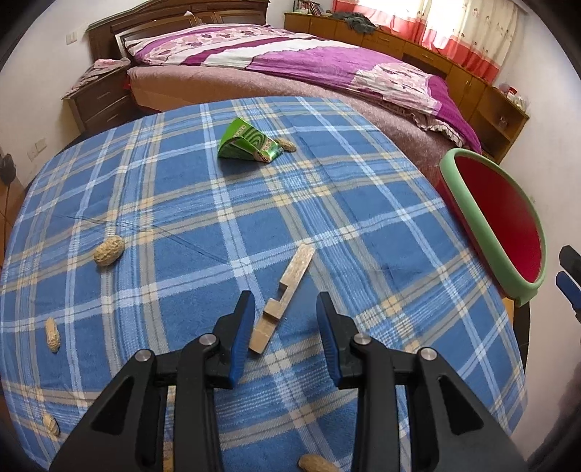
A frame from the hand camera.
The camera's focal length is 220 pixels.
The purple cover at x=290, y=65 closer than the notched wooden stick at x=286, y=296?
no
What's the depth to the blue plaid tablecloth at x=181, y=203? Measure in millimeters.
Its depth is about 170 millimeters.
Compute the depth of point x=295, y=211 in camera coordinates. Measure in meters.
About 0.176 meters.
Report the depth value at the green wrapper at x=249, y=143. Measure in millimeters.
188 millimeters, roughly.
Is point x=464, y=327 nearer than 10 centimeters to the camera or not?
no
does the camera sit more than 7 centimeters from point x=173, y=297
yes
